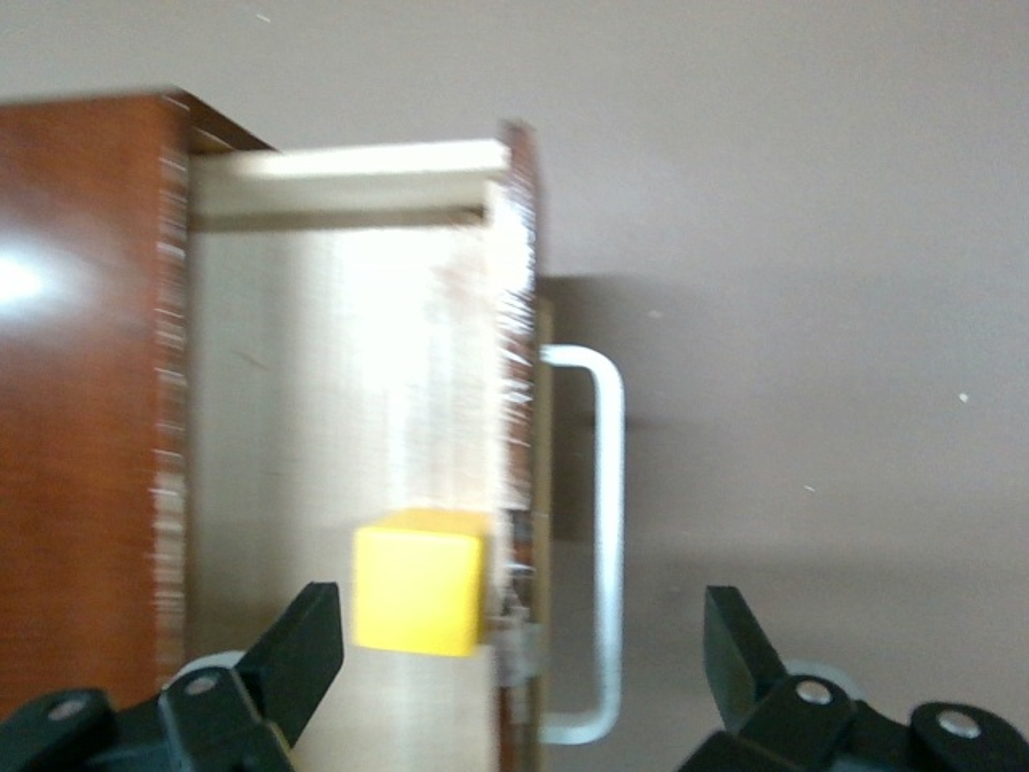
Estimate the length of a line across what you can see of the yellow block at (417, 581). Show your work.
Real span ≈ 5.4 cm
Opposite edges: (354, 580), (484, 584)
Span in pixels = √((484 − 354)² + (584 − 580)²) = 130 px
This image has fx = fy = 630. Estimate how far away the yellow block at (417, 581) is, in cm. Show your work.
Distance from the camera = focal length × real span ÷ span in pixels = 630 × 5.4 ÷ 130 = 26.2 cm
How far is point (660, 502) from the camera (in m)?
0.40
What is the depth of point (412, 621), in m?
0.24
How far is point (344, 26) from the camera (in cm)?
44.1
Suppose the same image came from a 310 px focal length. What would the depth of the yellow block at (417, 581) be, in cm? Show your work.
Distance from the camera = focal length × real span ÷ span in pixels = 310 × 5.4 ÷ 130 = 12.9 cm
